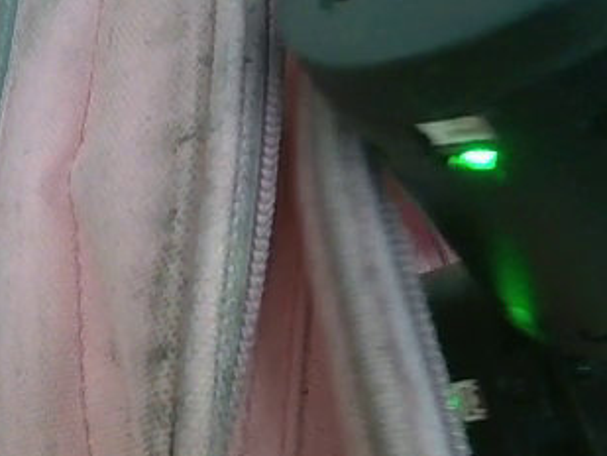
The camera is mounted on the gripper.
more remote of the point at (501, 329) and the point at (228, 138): the point at (501, 329)
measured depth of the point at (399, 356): 9 cm
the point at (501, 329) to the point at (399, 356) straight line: 5 cm
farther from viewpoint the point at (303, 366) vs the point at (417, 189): the point at (303, 366)
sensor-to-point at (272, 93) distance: 11 cm
